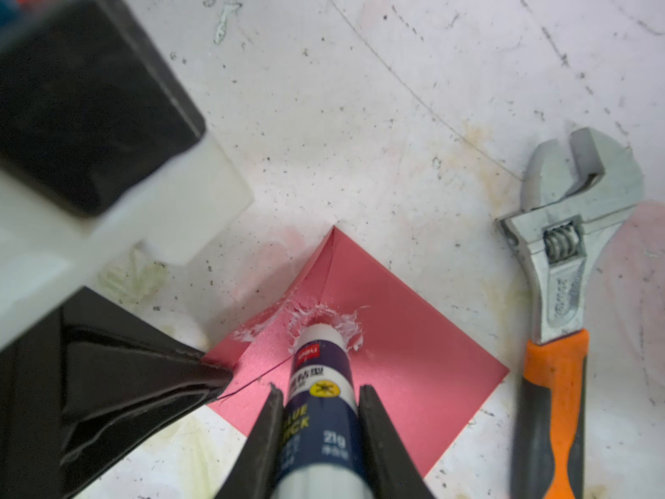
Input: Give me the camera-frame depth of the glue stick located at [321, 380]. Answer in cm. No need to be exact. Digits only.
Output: 9
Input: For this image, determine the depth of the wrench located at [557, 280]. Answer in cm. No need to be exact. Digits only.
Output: 13
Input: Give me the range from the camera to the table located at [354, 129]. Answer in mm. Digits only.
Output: 138
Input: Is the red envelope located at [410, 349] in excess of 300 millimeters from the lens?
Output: No.
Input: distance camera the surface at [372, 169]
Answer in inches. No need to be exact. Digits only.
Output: 5
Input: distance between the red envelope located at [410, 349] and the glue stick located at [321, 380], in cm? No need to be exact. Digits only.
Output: 7
